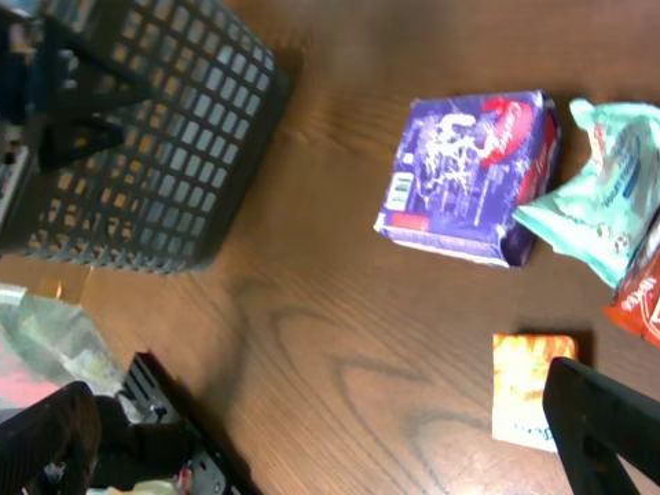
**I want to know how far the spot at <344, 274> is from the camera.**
48.0 centimetres

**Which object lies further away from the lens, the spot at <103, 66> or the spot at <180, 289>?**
The spot at <180, 289>

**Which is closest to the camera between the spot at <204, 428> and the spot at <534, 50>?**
The spot at <534, 50>

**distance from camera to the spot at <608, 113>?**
31.1 centimetres

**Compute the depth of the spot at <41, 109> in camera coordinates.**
27.2 centimetres

